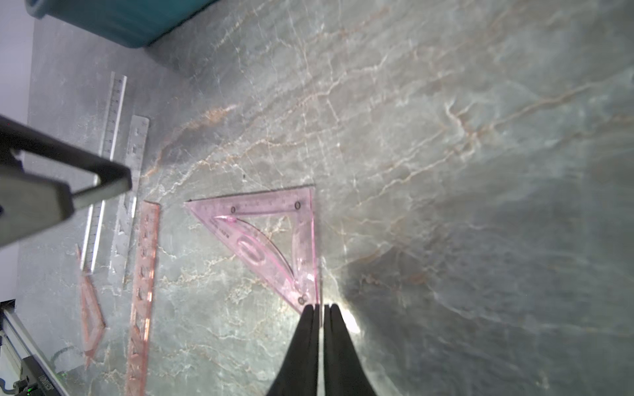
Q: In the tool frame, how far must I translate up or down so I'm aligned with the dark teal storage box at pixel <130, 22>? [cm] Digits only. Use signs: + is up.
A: 12.2
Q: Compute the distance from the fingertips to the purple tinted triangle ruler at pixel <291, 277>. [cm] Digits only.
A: 3.4
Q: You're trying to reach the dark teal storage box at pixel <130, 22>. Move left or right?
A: left
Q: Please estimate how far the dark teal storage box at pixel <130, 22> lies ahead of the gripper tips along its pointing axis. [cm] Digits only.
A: 14.9
